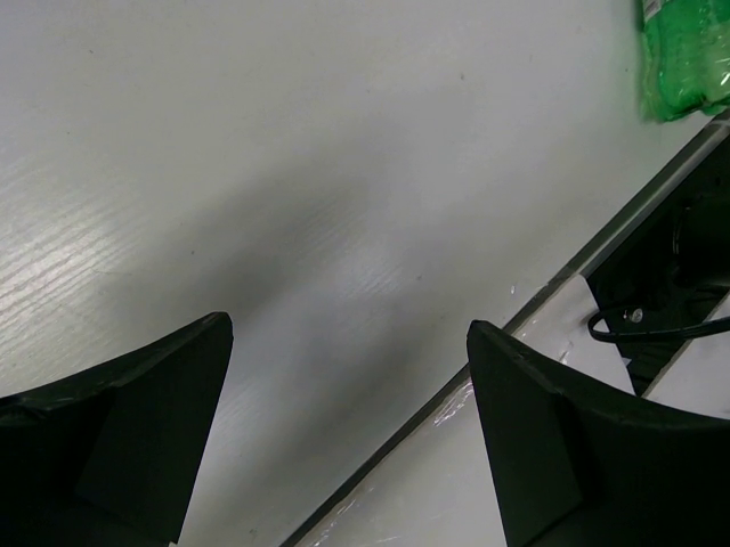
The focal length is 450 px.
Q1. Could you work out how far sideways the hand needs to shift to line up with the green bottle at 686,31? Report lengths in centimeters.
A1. Right: 20.6 cm

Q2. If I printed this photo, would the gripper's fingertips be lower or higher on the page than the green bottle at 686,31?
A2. Lower

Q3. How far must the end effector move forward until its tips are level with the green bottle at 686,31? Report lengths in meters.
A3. 0.216 m

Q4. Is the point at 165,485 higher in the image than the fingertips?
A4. No

